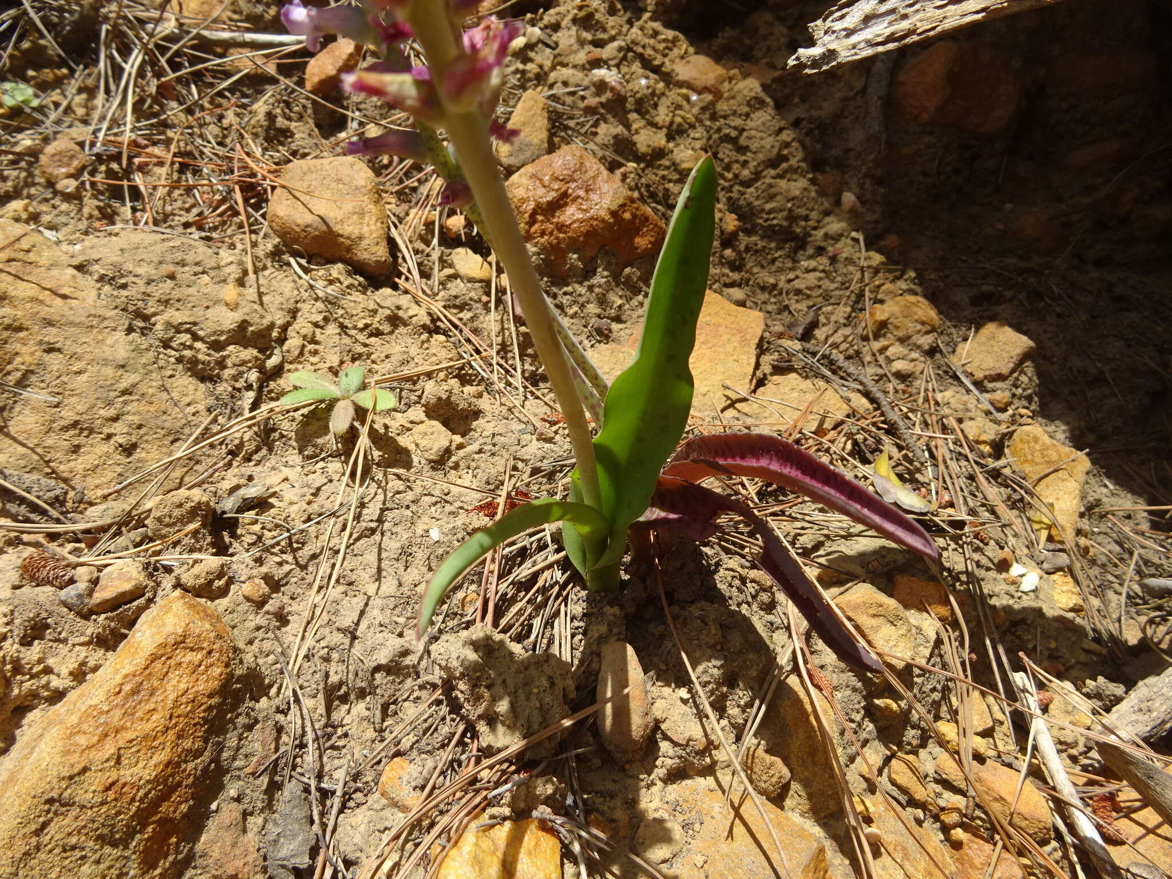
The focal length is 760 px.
Roughly how long would you say the small fuzzy seedling is, in centimeters? Just the number.
3.6
Guess the length of the green leaf seen at (657, 371). Report lengths in centimeters. Just the number.
11.1
